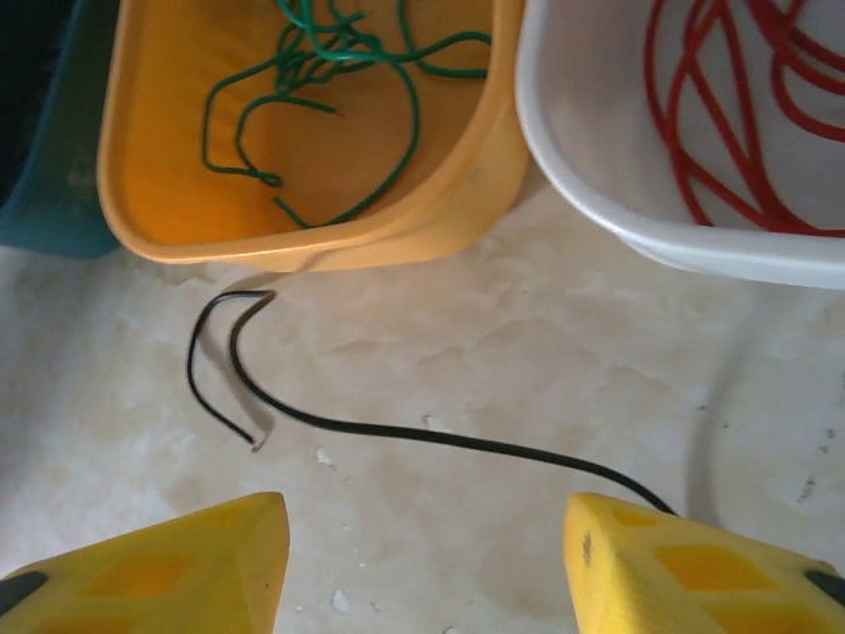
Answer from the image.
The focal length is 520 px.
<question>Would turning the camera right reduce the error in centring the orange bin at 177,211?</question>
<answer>No.</answer>
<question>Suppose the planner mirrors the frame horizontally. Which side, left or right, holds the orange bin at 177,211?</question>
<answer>Right.</answer>
